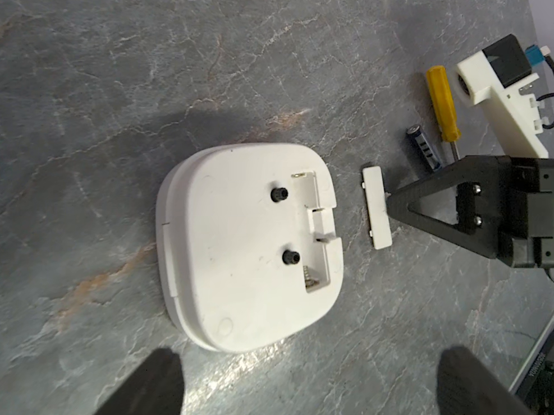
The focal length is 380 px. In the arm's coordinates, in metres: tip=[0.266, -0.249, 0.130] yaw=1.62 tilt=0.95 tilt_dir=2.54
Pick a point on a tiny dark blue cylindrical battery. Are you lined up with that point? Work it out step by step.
Tiny dark blue cylindrical battery: pixel (425, 147)
Going straight down, the gripper lands at: (151, 312)
Gap right in the image ≈ 0.213 m
Gap up in the image ≈ 0.106 m
Image right, in the arm's axes = (cos(yaw), sin(yaw)) = (cos(1.62), sin(1.62)) = (-0.049, 0.999)
Image up, in the arm's axes = (-sin(yaw), cos(yaw)) = (-0.999, -0.049)
Move = gap right × image right + gap up × image up = 0.213 × (-0.049, 0.999) + 0.106 × (-0.999, -0.049) = (-0.116, 0.208) m
Goal = tip + move = (0.266, -0.249) + (-0.116, 0.208) = (0.150, -0.041) m
Distance to move = √((-0.116)² + 0.208²) = 0.238 m
Lined up (within 0.02 m)? 0.238 ≥ 0.02, so no
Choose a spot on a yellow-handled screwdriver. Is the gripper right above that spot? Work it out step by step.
Yellow-handled screwdriver: pixel (436, 74)
Going straight down, the gripper lands at: (151, 312)
Gap right in the image ≈ 0.231 m
Gap up in the image ≈ 0.171 m
Image right, in the arm's axes = (cos(yaw), sin(yaw)) = (cos(1.62), sin(1.62)) = (-0.049, 0.999)
Image up, in the arm's axes = (-sin(yaw), cos(yaw)) = (-0.999, -0.049)
Move = gap right × image right + gap up × image up = 0.231 × (-0.049, 0.999) + 0.171 × (-0.999, -0.049) = (-0.182, 0.222) m
Goal = tip + move = (0.266, -0.249) + (-0.182, 0.222) = (0.084, -0.027) m
Distance to move = √((-0.182)² + 0.222²) = 0.287 m
Lined up (within 0.02 m)? 0.287 ≥ 0.02, so no
